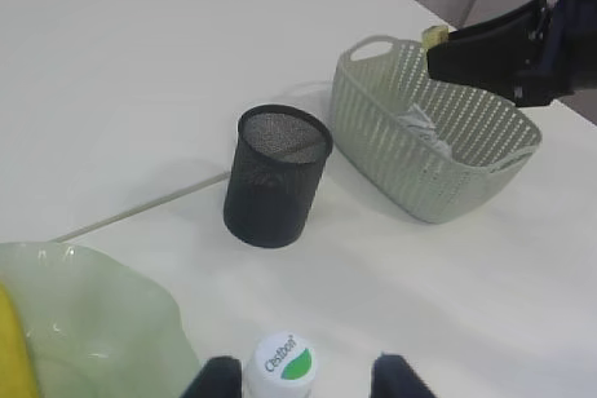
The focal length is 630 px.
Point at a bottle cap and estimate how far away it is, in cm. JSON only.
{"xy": [278, 375], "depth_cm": 28.7}
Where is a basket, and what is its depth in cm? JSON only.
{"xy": [433, 178], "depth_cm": 61.8}
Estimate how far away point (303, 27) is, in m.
0.895
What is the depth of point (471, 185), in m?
0.614
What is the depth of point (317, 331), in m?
0.534
